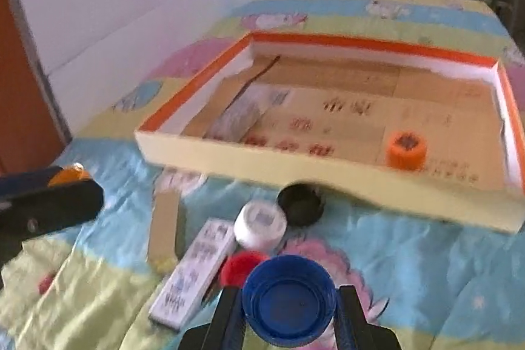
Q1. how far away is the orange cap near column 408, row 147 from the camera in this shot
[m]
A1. About 0.267 metres.

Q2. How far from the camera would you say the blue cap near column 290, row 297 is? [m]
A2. About 0.119 metres.

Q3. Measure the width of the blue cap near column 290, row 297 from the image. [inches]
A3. About 1.2 inches.

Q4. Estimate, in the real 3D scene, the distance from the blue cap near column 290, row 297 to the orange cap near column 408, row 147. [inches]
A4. About 7.3 inches.

